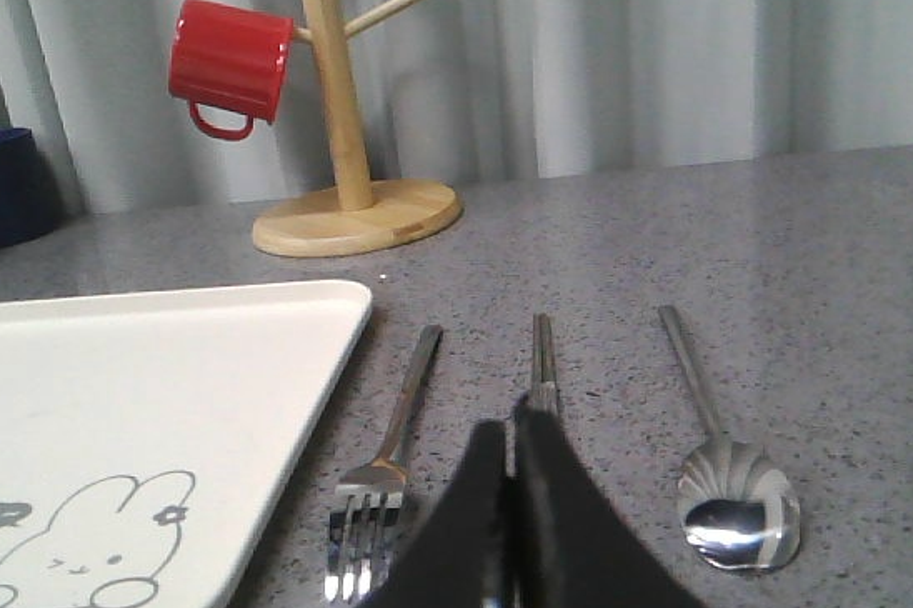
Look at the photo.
Checking alignment with the oval-bowled spoon at 737,503: does the arm go left or right?
Right
Would you say the white plate at 145,420 is less than 10 centimeters from the gripper's fingertips? (Y/N)
N
What vertical jog, in the tool frame, puts the fingertips in line with the oval-bowled spoon at 737,503 (centimetres)?
9.2 centimeters down
